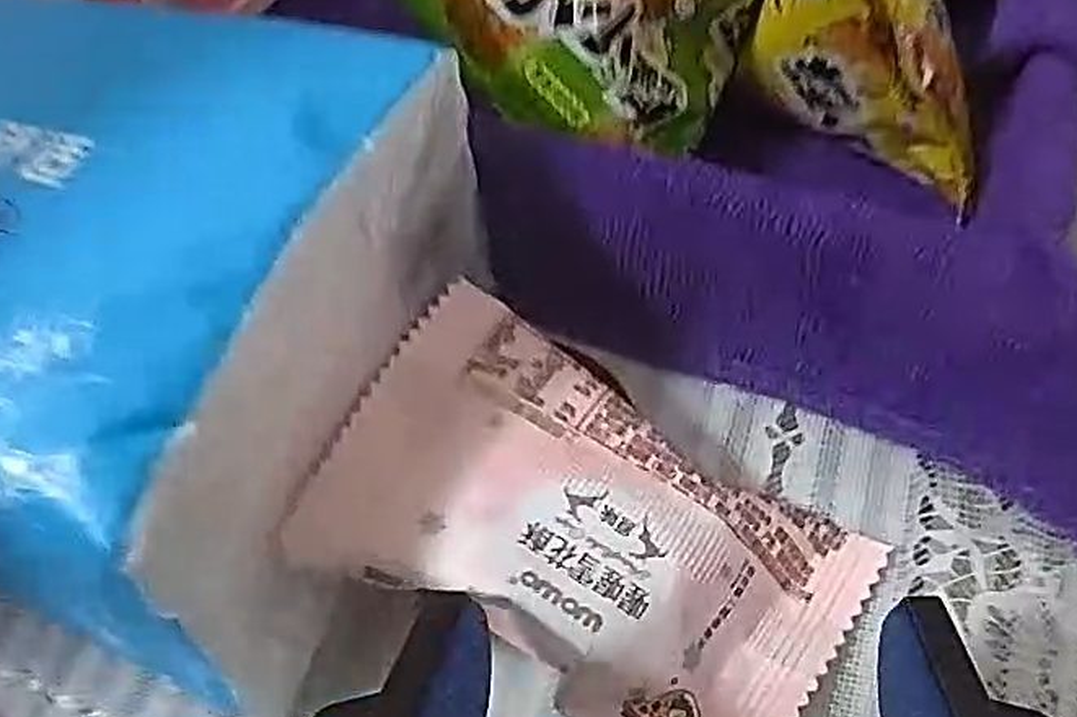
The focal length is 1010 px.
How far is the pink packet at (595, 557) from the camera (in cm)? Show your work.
True span ≈ 7.6 cm
Opposite edges: (358, 406), (809, 694)
Span in the image = √((809 − 358)² + (694 − 406)²) = 535 px
Distance = focal length × true span / span in the image = 1010 × 7.6 / 535 = 14.3 cm
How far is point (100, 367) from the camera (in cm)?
10.0
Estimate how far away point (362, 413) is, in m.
0.14
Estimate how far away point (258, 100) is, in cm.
12.6
